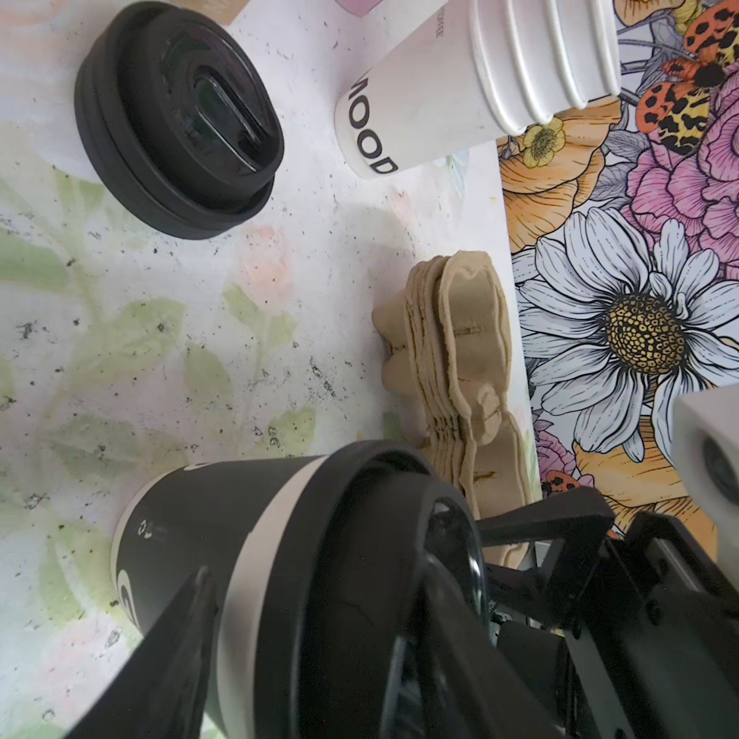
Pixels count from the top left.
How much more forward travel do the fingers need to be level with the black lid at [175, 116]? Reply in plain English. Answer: Counting only the direction the gripper points, the black lid at [175, 116] is ahead of the jaw tips by 121 mm.
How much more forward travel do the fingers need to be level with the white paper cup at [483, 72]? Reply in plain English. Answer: Counting only the direction the gripper points, the white paper cup at [483, 72] is ahead of the jaw tips by 204 mm.
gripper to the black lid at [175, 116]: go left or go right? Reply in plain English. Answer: With the gripper as reference, the black lid at [175, 116] sits to the left.
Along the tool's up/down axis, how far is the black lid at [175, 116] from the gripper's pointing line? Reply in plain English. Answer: Looking through the wrist camera, the vertical separation between the gripper's forward line and the black lid at [175, 116] is 94 mm up.
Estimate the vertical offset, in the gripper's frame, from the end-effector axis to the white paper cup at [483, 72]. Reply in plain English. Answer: In the gripper's frame, the white paper cup at [483, 72] sits relative to its pointing line, up or down, at 116 mm up.
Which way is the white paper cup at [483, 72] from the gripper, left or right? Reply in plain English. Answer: Compared with the jaws, the white paper cup at [483, 72] is off to the right.
